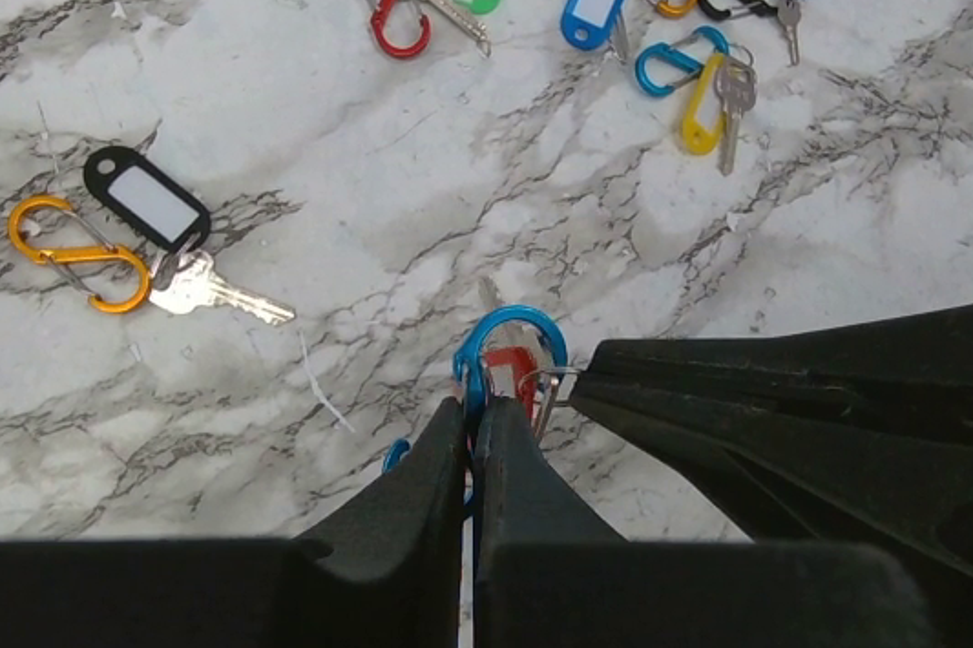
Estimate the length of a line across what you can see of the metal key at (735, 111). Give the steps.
True span ≈ 4.4 cm
Edges: (735, 59), (735, 154)
Span in pixels = 154 − 59 = 95 px
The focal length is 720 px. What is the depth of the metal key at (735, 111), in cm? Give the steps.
Depth = focal length × true span ÷ span in pixels = 720 × 4.4 ÷ 95 = 33.3 cm
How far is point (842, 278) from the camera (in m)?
0.34
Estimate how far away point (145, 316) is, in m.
0.25
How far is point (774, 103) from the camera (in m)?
0.34
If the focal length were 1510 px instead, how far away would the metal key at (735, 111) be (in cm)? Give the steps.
Depth = focal length × true span ÷ span in pixels = 1510 × 4.4 ÷ 95 = 69.9 cm
